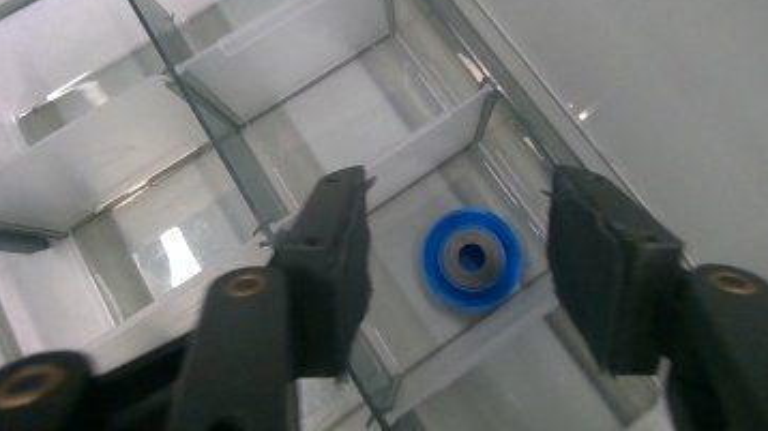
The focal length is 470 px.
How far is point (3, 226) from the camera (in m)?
0.12
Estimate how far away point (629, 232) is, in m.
0.07
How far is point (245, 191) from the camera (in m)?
0.10
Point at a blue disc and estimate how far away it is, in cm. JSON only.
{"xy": [464, 221], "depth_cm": 13.9}
